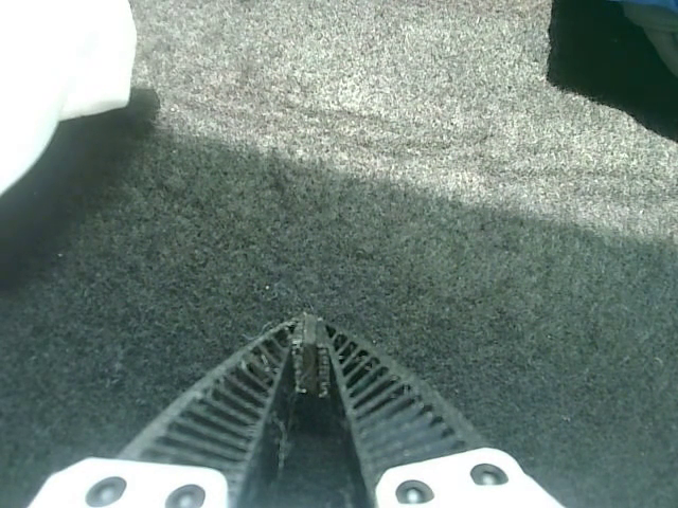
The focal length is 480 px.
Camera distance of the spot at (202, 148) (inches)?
5.9 in
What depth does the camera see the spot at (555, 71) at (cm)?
16.1 cm
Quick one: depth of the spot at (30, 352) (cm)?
13.5 cm
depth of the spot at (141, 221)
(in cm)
14.5 cm
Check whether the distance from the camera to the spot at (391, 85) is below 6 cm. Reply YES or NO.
NO
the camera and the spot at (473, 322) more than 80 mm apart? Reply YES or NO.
YES
